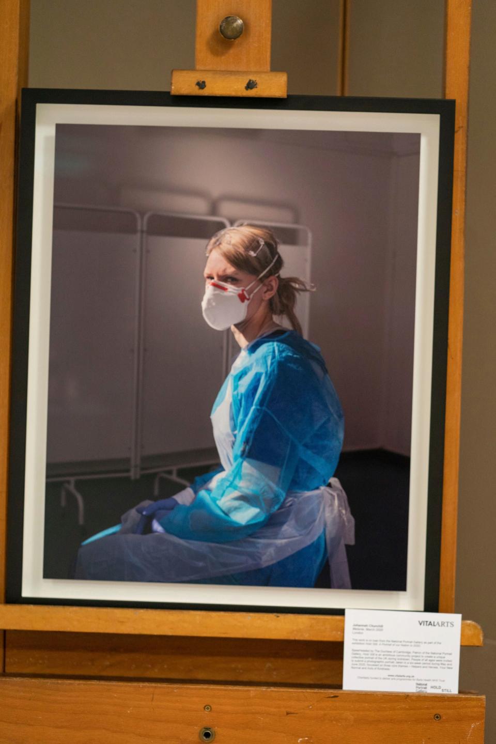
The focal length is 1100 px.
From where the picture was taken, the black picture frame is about 1.31 m away.
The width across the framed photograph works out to 0.51 m.
